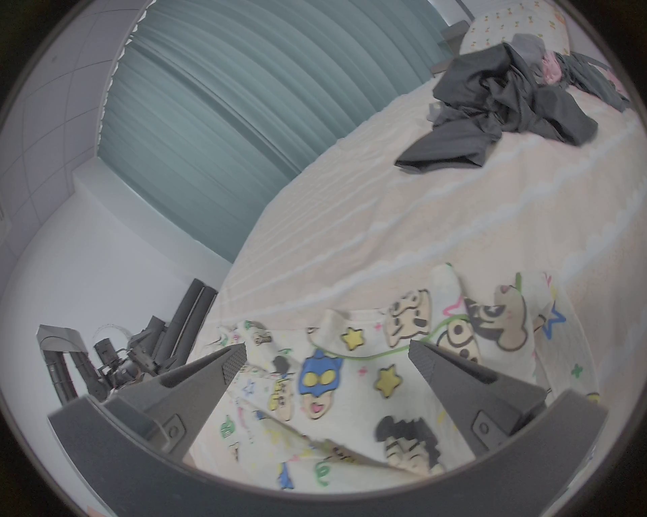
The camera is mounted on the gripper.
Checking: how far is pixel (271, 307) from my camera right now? 0.314 metres
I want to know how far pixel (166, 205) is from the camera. 1.570 metres
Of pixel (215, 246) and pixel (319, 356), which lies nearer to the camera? pixel (319, 356)
